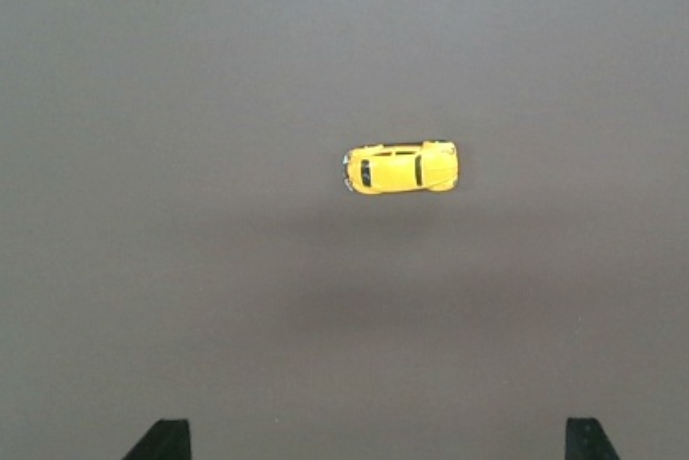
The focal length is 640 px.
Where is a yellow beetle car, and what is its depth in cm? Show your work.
Pixel: (391, 168)
Endpoints: (345, 170), (458, 165)
Size in pixels = sqrt((458 - 345)^2 + (170 - 165)^2) = 113 px
Physical size: about 10.8 cm
Depth = focal length * physical size / size in pixels = 640 * 10.8 / 113 = 61.2 cm
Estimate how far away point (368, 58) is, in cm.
60.7
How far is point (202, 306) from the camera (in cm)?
66.3
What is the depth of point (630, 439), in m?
0.691
